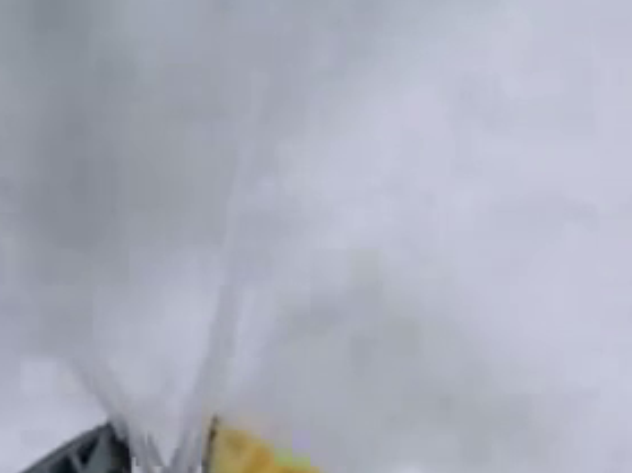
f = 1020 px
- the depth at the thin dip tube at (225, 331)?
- Approximately 15 centimetres
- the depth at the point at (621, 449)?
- Approximately 16 centimetres
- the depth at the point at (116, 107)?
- Approximately 13 centimetres
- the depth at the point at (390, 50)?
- Approximately 12 centimetres
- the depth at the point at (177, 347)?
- Approximately 15 centimetres
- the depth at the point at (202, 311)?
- Approximately 14 centimetres
